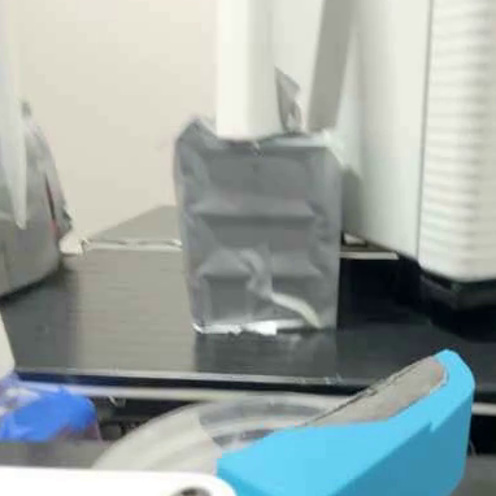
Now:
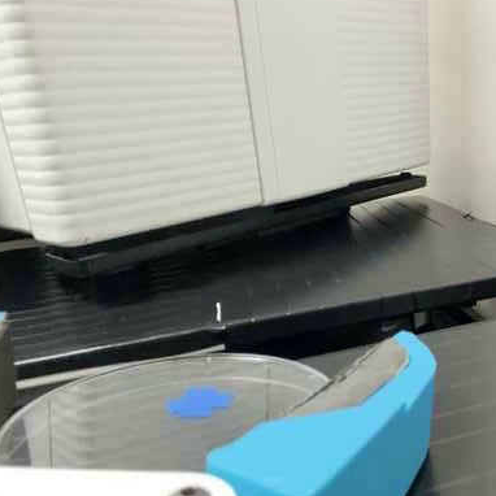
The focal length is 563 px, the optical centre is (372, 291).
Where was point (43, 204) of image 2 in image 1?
[446, 238]
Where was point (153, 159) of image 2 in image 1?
out of view
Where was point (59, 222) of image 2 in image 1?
[454, 257]
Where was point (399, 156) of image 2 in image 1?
out of view
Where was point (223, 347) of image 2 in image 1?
out of view
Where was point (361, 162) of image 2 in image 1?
out of view
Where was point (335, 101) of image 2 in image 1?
out of view
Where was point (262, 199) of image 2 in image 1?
out of view
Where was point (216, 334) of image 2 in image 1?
out of view
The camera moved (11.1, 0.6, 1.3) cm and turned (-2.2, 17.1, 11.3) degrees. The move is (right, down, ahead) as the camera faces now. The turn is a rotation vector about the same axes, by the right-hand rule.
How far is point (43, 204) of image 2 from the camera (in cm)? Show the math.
Match in image 1: (446, 238)
Lens distortion: small
With the camera's turn undone = (446, 238) rotated by (2.2, -17.1, -11.3) degrees = (263, 219)
Disparity in x = 263 - 43 = 220 px
Pixels from centre = 263 - 372 = -109 px
Depth = (focal length * move right - pixels from centre * move ahead) / disparity = (563 * 11.1 - (-109) * 1.3) / 220 = (6249.3 - (-141.7)) / 220 = 6391 / 220 = 29.1 cm
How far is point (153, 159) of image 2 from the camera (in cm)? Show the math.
Match in image 1: out of view, so can't triangulate
Depth ≈ 32.1 cm
